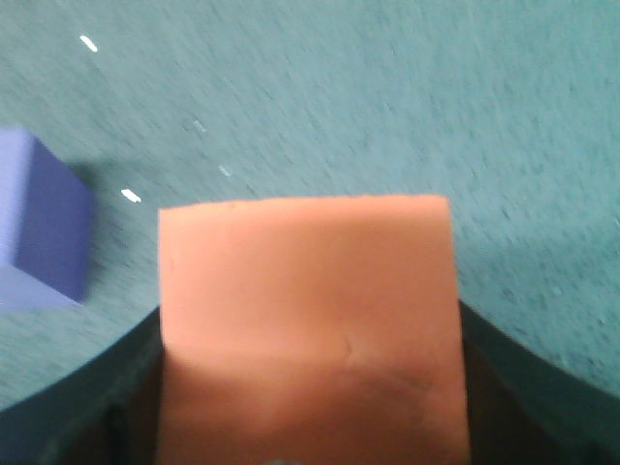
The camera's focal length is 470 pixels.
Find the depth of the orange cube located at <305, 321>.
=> around 87 mm
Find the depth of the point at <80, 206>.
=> around 236 mm
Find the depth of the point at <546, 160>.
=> around 258 mm
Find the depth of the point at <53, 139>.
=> around 273 mm
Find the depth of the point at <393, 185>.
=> around 256 mm
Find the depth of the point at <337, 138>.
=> around 270 mm
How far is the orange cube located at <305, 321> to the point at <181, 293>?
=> around 24 mm
